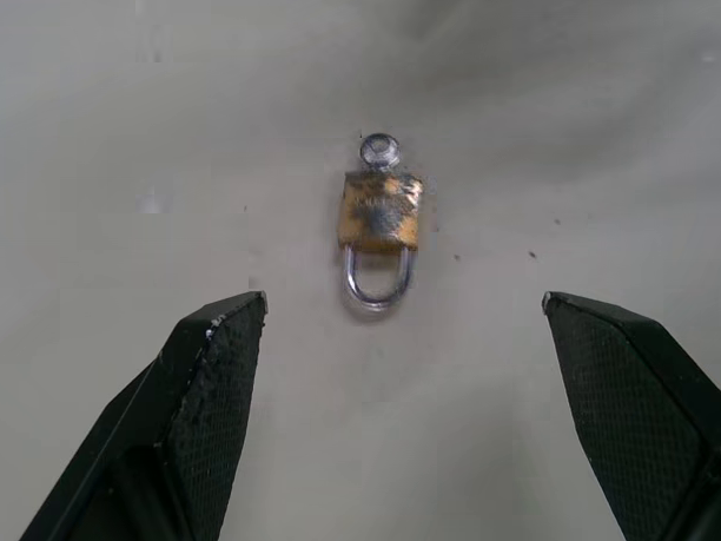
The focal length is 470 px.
1. How far from the camera would you say the surface at (x=443, y=464) is? I need it in millimeters. Tell me briefly.
103 millimetres or so.
2. How far from the camera would you say the surface at (x=230, y=307) is? I need it in millimeters. Tell me briefly.
88 millimetres or so.
3. How far from the camera would you say the surface at (x=590, y=355) is? I need it in millimeters. Tell me briefly.
82 millimetres or so.
